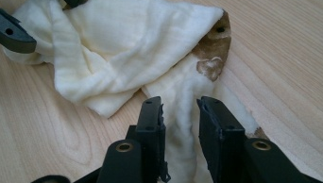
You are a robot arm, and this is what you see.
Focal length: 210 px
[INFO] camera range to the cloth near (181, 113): 10.2 cm
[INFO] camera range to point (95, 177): 6.4 cm
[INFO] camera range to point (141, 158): 6.3 cm
